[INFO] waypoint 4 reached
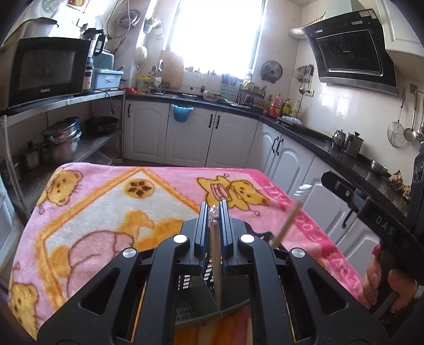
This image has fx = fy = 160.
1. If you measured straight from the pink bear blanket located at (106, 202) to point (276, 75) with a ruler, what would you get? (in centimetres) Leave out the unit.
215.1
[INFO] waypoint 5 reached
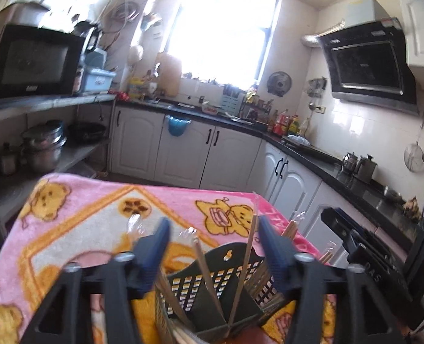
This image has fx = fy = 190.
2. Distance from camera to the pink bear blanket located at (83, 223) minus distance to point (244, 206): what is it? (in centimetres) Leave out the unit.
-29.4
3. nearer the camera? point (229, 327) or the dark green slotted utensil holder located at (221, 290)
point (229, 327)
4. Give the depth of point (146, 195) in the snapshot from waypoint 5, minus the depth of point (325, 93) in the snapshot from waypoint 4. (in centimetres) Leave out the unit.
-68.0
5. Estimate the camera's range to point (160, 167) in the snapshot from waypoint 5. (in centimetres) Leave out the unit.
156.0
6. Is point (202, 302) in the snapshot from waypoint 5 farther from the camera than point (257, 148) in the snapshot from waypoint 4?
no
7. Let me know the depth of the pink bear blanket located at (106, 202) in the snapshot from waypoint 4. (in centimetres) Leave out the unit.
34.2
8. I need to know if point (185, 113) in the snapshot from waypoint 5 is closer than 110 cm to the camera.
no
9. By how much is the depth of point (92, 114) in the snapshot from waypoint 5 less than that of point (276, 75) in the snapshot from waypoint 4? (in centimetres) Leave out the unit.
39.4
